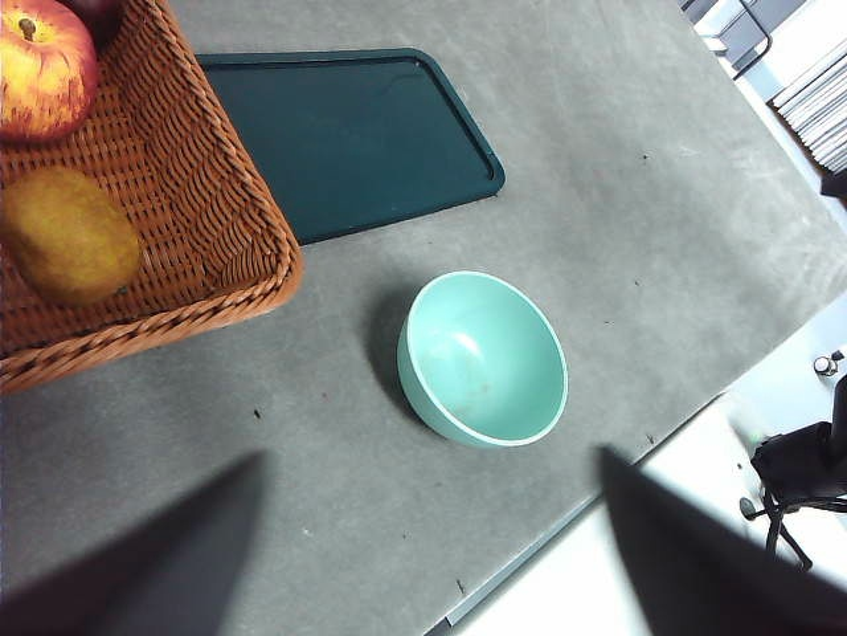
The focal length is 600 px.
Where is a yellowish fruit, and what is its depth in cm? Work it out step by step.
Position in the image: (66, 240)
Edges: (24, 175), (110, 296)
Span in pixels = √((110 − 24)² + (296 − 175)²) = 148 px
Actual span ≈ 6.9 cm
Distance = focal length × actual span ÷ span in pixels = 600 × 6.9 ÷ 148 = 28.0 cm
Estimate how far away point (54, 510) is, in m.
0.281
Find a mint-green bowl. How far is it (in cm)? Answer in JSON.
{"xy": [483, 358], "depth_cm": 44.6}
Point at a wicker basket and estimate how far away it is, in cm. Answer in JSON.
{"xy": [197, 211], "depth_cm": 36.0}
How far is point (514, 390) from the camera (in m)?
0.426
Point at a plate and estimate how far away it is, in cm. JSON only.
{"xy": [350, 133], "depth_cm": 48.0}
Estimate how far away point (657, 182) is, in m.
0.690
